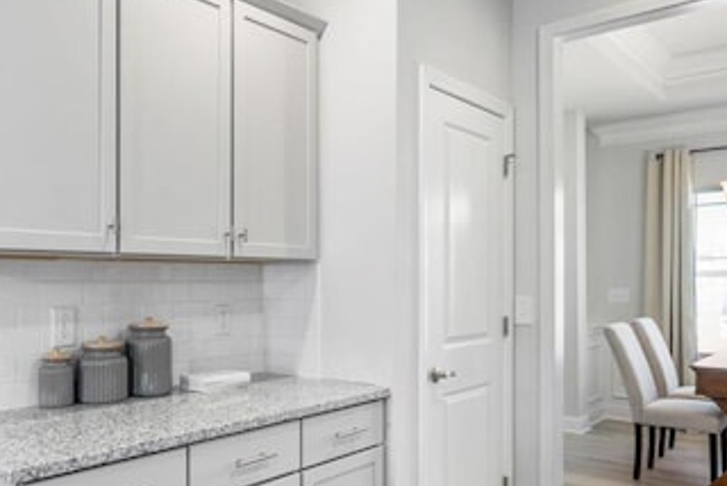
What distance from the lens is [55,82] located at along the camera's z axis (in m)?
1.87

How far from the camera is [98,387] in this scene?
2103 mm

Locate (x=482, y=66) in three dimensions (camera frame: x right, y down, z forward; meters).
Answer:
(0.51, -0.78, 3.26)

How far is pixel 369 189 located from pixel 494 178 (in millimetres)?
833

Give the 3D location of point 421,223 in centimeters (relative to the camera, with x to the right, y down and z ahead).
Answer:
(21, -7, 270)

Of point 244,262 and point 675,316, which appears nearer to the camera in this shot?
point 244,262

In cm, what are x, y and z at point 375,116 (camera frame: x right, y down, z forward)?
(3, -47, 267)

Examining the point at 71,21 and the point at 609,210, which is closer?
the point at 71,21

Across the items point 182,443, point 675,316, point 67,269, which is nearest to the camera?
point 182,443

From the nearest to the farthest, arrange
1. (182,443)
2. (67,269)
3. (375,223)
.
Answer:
1. (182,443)
2. (67,269)
3. (375,223)

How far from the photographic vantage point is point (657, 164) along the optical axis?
663 centimetres

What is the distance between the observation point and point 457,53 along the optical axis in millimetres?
3062

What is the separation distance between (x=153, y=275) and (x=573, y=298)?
14.5ft

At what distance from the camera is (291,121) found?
8.82 ft

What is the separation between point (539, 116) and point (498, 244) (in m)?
0.64

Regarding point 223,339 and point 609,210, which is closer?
point 223,339

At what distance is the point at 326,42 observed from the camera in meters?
2.83

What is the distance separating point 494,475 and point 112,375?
1.87 m

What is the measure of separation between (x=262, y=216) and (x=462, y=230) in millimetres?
917

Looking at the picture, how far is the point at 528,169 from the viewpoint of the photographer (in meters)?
3.42

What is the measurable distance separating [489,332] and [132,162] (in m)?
1.82

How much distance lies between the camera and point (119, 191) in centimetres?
202

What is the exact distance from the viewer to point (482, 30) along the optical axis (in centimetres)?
328
